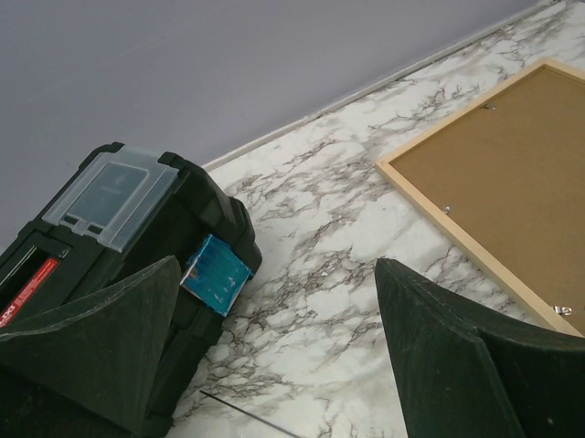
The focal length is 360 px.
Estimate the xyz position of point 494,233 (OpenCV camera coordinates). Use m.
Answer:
(0.248, 0.012, 0.443)

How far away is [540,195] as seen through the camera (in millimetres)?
453

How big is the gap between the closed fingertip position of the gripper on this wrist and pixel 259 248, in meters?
0.401

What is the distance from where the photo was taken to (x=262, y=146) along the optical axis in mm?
679

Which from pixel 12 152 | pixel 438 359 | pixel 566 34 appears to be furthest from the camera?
pixel 566 34

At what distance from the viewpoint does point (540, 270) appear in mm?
403

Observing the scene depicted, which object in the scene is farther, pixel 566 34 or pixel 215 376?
pixel 566 34

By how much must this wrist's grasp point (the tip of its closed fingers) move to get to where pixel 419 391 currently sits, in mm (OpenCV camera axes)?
(42, 30, -47)

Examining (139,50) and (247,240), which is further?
(139,50)

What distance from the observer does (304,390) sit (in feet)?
1.360

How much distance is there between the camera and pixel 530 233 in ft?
1.411

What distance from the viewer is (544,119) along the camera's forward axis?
0.516 m

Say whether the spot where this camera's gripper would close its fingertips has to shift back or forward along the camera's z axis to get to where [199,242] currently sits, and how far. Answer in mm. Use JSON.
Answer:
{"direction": "forward", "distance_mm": 243}

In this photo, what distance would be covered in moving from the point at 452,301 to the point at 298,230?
1.479 ft

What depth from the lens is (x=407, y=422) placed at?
0.114 metres

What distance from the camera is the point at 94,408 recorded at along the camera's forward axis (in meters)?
0.084

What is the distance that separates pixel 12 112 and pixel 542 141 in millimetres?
762

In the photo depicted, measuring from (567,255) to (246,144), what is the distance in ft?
1.740

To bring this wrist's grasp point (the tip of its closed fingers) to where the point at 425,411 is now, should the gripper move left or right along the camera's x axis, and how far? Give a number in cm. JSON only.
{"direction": "right", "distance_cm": 4.2}

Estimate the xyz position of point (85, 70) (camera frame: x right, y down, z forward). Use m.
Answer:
(-0.302, -0.221, 0.511)

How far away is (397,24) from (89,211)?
22.84 inches

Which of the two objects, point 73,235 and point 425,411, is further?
point 73,235

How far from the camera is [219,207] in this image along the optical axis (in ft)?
1.300

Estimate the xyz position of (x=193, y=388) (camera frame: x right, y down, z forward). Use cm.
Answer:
(-13.0, 21.0, 45.3)

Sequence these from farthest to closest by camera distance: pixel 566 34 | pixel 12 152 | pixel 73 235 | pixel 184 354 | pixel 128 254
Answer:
1. pixel 566 34
2. pixel 12 152
3. pixel 184 354
4. pixel 73 235
5. pixel 128 254

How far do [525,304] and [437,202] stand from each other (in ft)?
0.548

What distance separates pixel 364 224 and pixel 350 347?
176 millimetres
